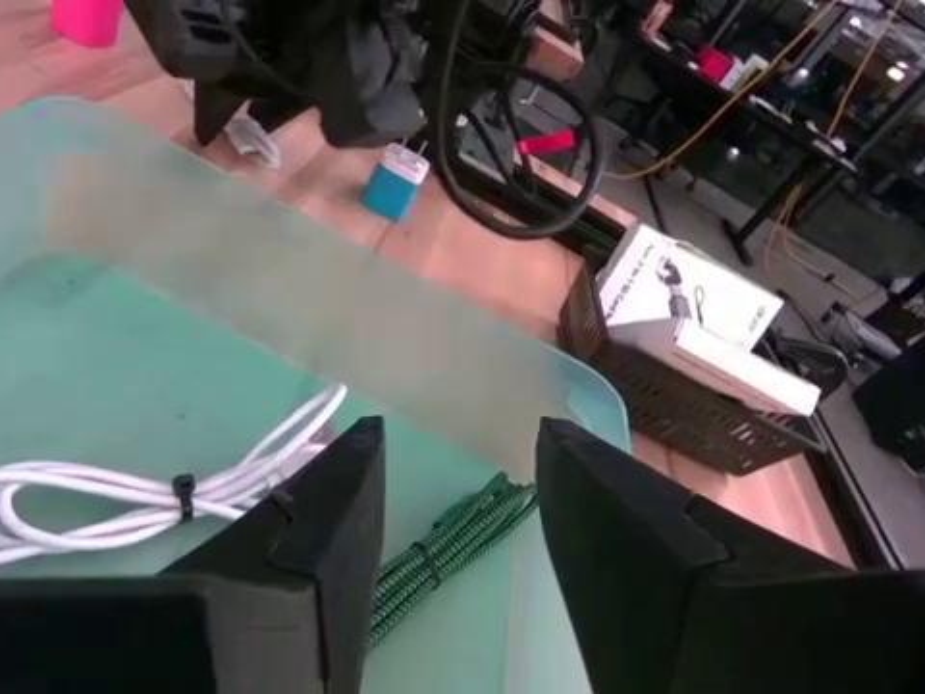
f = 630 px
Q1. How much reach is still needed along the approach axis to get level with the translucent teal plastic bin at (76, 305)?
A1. 14.7 centimeters.

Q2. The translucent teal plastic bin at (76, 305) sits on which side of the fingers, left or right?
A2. Left.

